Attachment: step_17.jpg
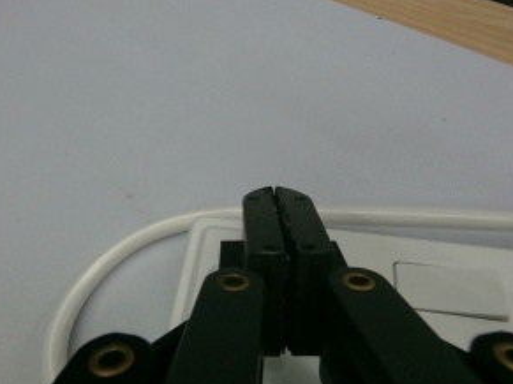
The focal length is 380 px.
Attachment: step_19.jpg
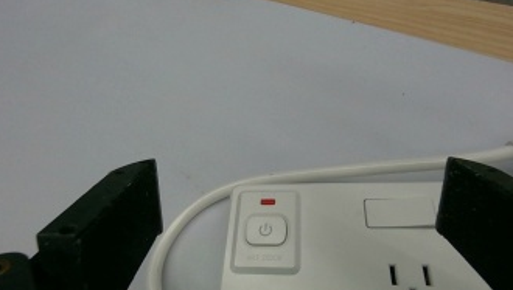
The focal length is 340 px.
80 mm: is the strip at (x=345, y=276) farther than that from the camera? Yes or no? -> Yes
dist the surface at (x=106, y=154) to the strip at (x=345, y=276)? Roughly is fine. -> About 166 mm
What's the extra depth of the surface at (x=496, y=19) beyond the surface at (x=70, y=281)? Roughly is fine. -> About 210 mm
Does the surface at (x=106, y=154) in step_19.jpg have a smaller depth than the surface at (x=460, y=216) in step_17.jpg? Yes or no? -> No
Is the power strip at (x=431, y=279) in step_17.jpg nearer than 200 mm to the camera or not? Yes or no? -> Yes
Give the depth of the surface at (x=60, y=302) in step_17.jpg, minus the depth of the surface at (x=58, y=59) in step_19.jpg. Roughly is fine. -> -162 mm
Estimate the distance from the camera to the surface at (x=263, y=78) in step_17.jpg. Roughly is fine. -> About 195 mm
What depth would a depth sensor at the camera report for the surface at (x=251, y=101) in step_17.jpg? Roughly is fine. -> About 185 mm
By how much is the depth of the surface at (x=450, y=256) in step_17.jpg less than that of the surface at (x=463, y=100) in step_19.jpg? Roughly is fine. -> 91 mm
